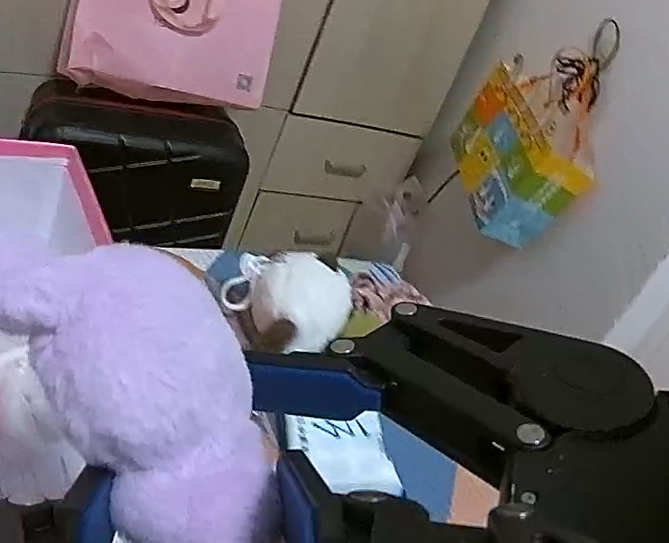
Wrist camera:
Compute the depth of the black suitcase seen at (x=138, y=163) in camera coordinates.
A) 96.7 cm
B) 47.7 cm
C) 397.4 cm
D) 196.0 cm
A) 96.7 cm
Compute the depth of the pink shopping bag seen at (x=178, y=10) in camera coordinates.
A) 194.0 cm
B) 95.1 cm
B) 95.1 cm
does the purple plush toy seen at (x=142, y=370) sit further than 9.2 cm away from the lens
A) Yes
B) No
A) Yes
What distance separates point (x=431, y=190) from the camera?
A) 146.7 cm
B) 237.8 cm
A) 146.7 cm
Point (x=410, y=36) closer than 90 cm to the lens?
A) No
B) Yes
A) No
